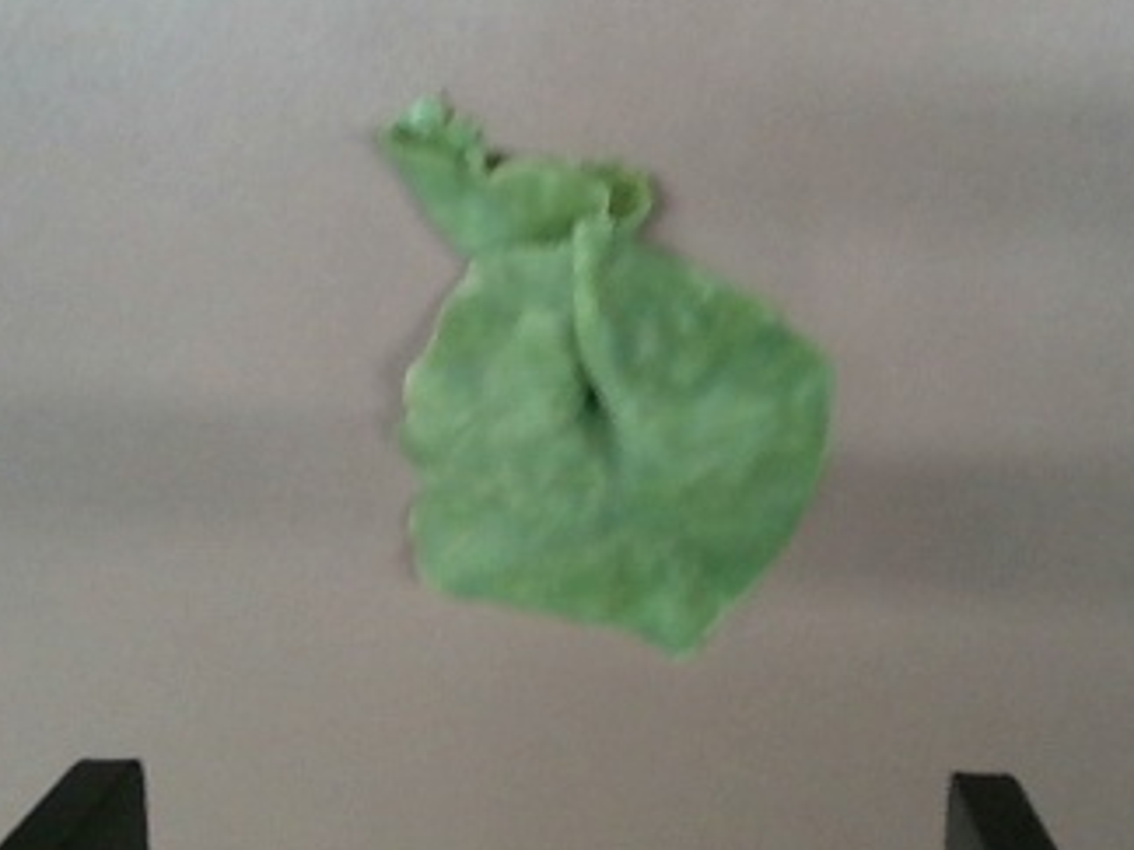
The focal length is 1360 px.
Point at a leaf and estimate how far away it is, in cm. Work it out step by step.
Location: (610, 435)
Edges: (520, 608), (637, 172)
Apparent size = √((637 − 520)² + (608 − 172)²) = 451 px
Physical size ≈ 11.0 cm
Depth = focal length × physical size / apparent size = 1360 × 11.0 / 451 = 33.2 cm
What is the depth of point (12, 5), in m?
0.304
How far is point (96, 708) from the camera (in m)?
0.340
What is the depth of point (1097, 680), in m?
0.335
